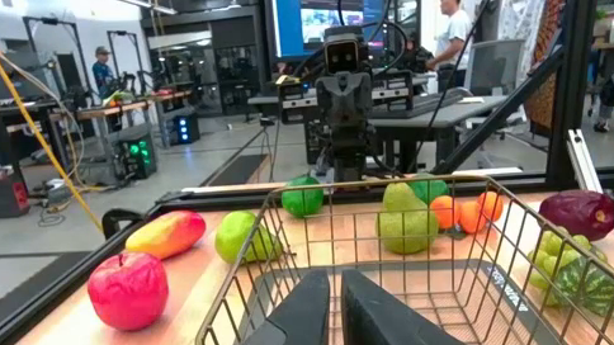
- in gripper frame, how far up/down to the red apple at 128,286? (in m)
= down: 0.139
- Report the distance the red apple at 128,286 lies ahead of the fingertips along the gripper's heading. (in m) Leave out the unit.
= 0.255
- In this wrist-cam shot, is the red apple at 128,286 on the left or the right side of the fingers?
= left
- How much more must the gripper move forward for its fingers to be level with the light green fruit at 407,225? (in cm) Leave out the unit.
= 38.6
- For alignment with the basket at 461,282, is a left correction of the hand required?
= No.
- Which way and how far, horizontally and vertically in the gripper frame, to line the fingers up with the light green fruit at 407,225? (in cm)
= right: 12.8 and down: 12.4
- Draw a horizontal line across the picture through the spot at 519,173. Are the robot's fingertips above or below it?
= Below.
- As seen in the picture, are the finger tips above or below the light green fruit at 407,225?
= Below.
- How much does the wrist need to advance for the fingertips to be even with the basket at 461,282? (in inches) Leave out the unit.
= 12.1
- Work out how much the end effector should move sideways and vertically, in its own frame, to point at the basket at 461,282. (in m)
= right: 0.171 and down: 0.162
